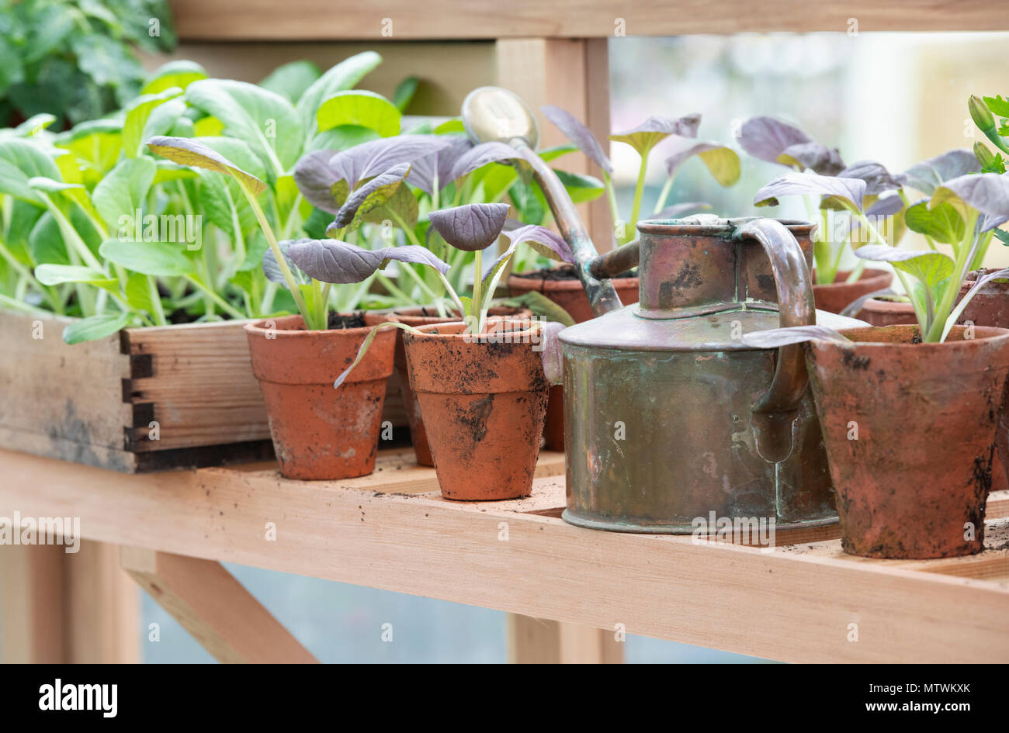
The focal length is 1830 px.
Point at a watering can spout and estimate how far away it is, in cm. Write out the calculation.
Location: (525, 137)
Edges: (480, 87), (615, 309)
Span in the image = sqrt((615 - 480)**2 + (309 - 87)**2) = 260 px
Real span ~ 18.3 cm
Distance = focal length * real span / span in the image = 1830 * 18.3 / 260 = 128.8 cm
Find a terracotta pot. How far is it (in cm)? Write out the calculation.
Location: (480, 407)
Edges: (461, 325), (497, 498)
Span in the image = sqrt((497 - 461)**2 + (498 - 325)**2) = 177 px
Real span ~ 10.7 cm
Distance = focal length * real span / span in the image = 1830 * 10.7 / 177 = 110.6 cm
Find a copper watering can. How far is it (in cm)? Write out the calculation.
Location: (681, 365)
Edges: (503, 90), (778, 525)
Span in the image = sqrt((778 - 503)**2 + (525 - 90)**2) = 515 px
Real span ~ 28.8 cm
Distance = focal length * real span / span in the image = 1830 * 28.8 / 515 = 102.3 cm
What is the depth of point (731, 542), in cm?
101.6
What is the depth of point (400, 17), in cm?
164.6
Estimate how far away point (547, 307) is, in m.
1.252
